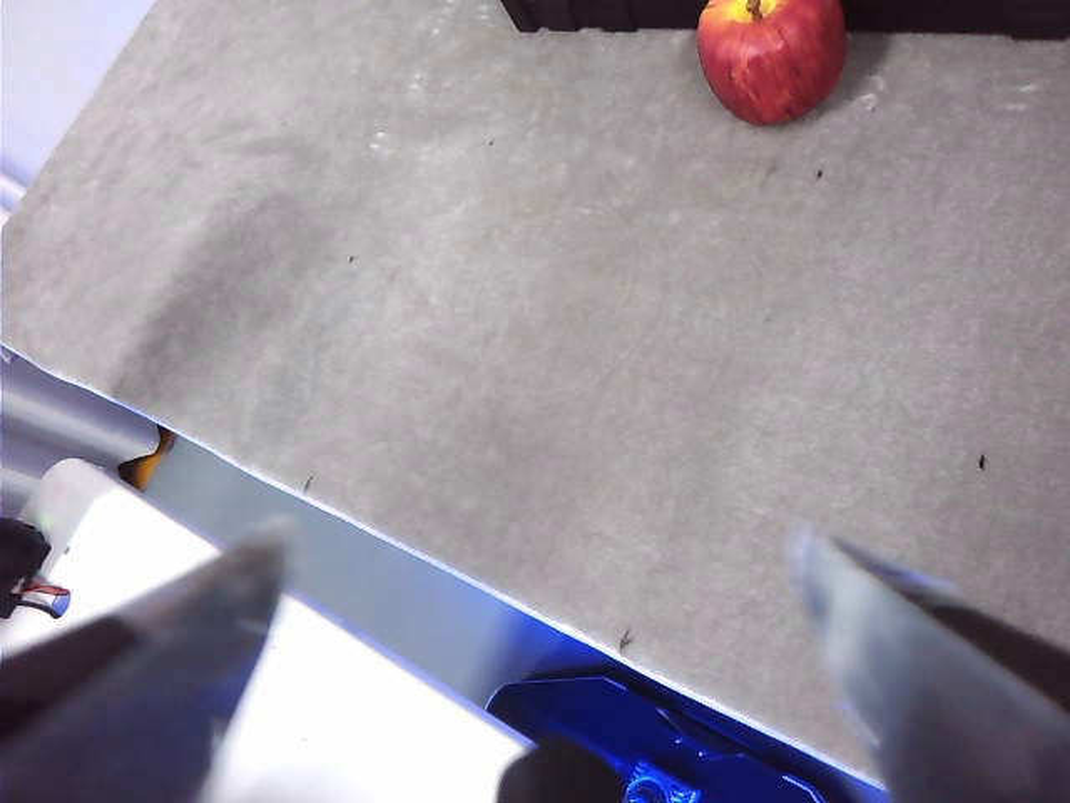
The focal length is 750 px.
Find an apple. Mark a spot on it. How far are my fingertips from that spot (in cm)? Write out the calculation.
Where the fingertips would meet: at (547, 544), depth ≈ 13.4 cm
Apple: at (771, 54), depth ≈ 35.0 cm
Ahead = object depth - fingertip depth = 35.0 - 13.4 = 21.6 cm
Right of the fingertips ≈ 10.3 cm
Down from the fingertips ≈ -18.5 cm
Total distance = √(ahead² + right² + down²) = √(21.6² + 10.3² + (-18.5)²) = 30.2 cm
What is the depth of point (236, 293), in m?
0.55
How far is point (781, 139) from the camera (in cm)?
39.7
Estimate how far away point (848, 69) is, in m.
0.40
